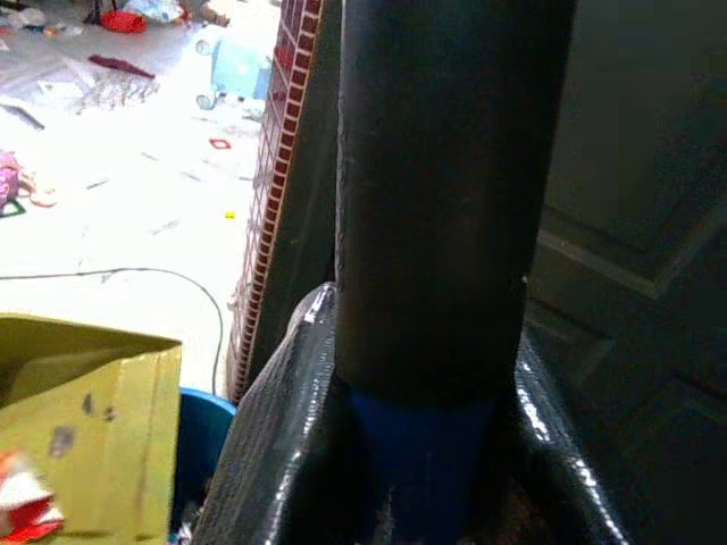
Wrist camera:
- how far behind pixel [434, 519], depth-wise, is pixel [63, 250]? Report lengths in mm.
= 1115
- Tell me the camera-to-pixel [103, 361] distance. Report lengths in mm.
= 621
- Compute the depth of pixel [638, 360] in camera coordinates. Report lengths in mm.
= 540
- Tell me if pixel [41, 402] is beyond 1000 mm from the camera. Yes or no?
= No.
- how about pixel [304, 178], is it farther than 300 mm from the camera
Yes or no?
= Yes.
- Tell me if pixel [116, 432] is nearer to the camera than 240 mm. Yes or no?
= No.
